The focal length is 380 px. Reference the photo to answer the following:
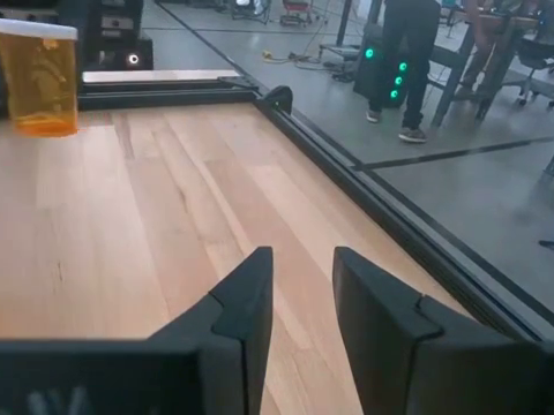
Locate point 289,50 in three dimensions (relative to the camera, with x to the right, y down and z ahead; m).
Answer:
(0.140, -1.860, 4.408)

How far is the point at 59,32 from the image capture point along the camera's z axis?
221 mm

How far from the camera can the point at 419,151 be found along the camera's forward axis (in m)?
2.77

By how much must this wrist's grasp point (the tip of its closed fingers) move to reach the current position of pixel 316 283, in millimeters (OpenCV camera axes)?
(27, 49, 223)

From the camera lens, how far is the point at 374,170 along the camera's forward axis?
2434mm

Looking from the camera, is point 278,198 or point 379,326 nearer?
point 379,326

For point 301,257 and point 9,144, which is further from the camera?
point 9,144

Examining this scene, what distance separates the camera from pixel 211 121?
58.3 centimetres

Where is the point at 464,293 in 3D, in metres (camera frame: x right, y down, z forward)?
(0.165, 0.076, 0.333)

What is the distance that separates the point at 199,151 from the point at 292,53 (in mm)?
4236

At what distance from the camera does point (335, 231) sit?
15.58 inches

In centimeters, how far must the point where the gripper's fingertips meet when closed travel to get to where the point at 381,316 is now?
3.9

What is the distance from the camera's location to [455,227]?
2.02 m

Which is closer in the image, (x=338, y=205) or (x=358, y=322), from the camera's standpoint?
(x=358, y=322)

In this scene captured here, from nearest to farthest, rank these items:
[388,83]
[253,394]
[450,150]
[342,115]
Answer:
[253,394] < [450,150] < [342,115] < [388,83]

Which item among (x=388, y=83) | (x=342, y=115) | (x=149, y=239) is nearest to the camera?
(x=149, y=239)

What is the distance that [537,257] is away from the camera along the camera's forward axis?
189.8cm

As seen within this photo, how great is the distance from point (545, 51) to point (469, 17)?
1.10m

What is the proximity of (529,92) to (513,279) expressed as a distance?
10.699 feet

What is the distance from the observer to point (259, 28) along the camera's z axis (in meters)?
4.88

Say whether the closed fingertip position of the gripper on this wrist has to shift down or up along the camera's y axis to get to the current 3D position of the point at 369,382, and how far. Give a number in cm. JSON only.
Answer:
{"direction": "down", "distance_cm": 1.9}

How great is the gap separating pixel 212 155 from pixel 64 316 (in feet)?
0.92

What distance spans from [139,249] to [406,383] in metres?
0.31

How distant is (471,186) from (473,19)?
1472 millimetres

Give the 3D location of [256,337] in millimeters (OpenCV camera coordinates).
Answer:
(-4, 24, 69)

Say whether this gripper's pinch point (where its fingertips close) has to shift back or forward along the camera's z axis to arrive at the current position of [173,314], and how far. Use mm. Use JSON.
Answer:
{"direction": "forward", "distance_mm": 174}

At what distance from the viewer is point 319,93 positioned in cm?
352.0
